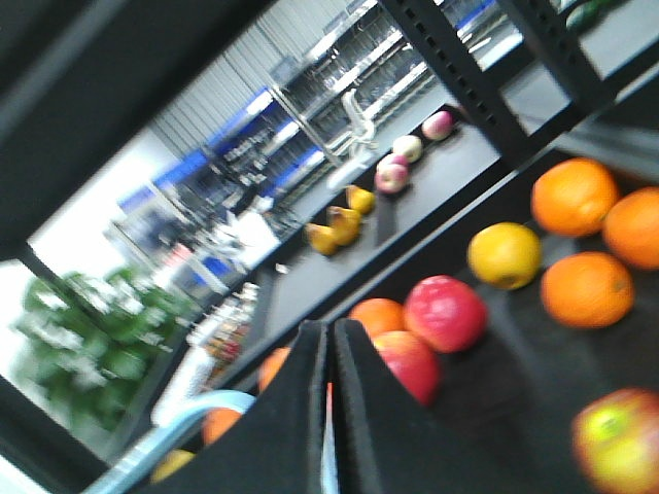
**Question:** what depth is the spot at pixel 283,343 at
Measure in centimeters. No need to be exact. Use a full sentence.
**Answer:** The depth at the spot at pixel 283,343 is 99 cm.

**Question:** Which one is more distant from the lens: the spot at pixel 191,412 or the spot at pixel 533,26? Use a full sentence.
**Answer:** Of the two, the spot at pixel 191,412 and the spot at pixel 533,26, the farther is the spot at pixel 533,26.

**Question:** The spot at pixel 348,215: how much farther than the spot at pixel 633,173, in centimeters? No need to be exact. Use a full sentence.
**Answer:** The spot at pixel 348,215 is farther from the camera than the spot at pixel 633,173 by 81 cm.

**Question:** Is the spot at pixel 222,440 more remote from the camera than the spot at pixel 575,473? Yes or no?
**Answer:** No.

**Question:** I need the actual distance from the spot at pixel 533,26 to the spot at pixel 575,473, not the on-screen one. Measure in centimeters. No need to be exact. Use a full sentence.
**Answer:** The vector from the spot at pixel 533,26 to the spot at pixel 575,473 has a length of 59 cm.

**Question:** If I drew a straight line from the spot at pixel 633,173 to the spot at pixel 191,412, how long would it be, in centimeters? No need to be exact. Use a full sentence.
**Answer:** The Euclidean distance from the spot at pixel 633,173 to the spot at pixel 191,412 measures 51 cm.

